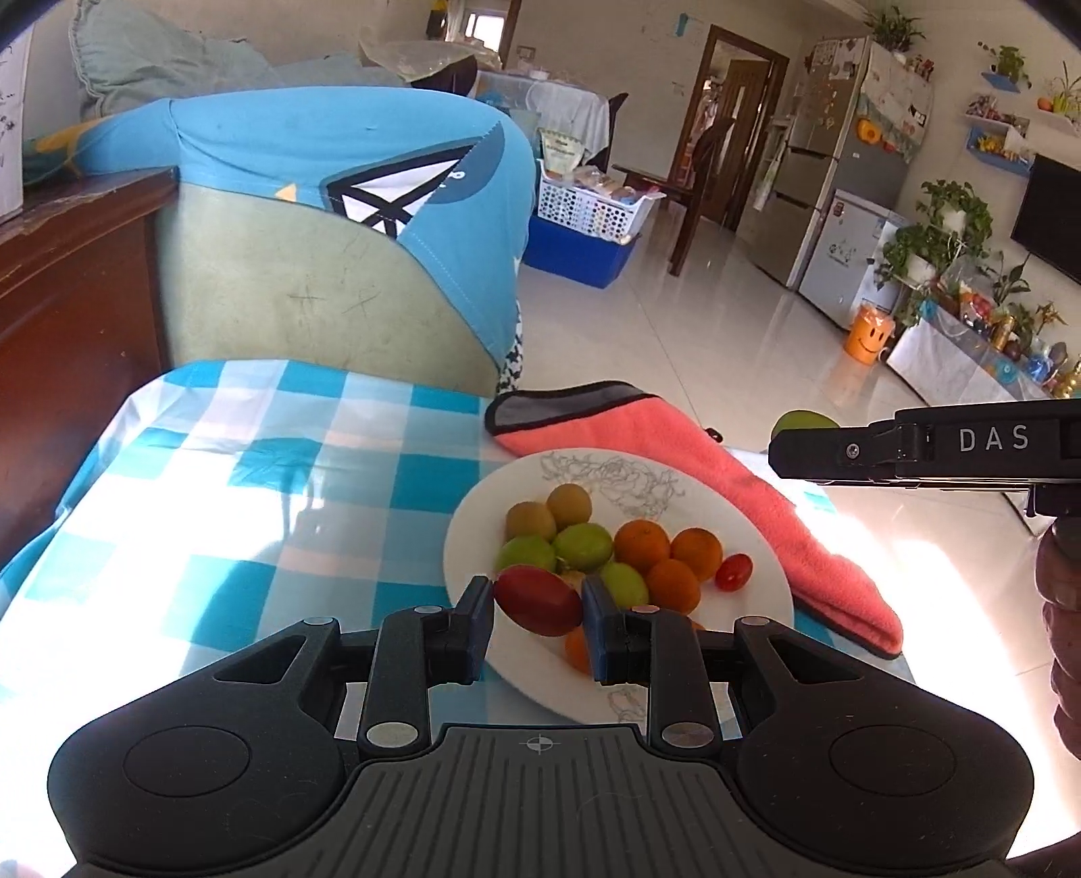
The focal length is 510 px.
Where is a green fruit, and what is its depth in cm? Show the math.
Position in the image: (583, 547)
Edge pixels: (567, 527), (602, 565)
Span in the image = √((602 − 567)² + (565 − 527)²) = 52 px
Real span ≈ 2.8 cm
Depth = focal length × real span / span in the image = 510 × 2.8 / 52 = 27.5 cm
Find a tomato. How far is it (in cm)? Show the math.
Position in the image: (734, 574)
Edge pixels: (723, 591), (745, 554)
Span in the image = √((745 − 723)² + (591 − 554)²) = 43 px
Real span ≈ 2.5 cm
Depth = focal length × real span / span in the image = 510 × 2.5 / 43 = 29.7 cm
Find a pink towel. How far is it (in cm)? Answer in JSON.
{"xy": [613, 416], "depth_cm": 38.3}
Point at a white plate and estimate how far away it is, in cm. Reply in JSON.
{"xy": [628, 485], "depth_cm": 33.9}
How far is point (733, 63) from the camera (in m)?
3.393
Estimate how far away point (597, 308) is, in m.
1.576
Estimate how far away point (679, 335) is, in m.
1.568
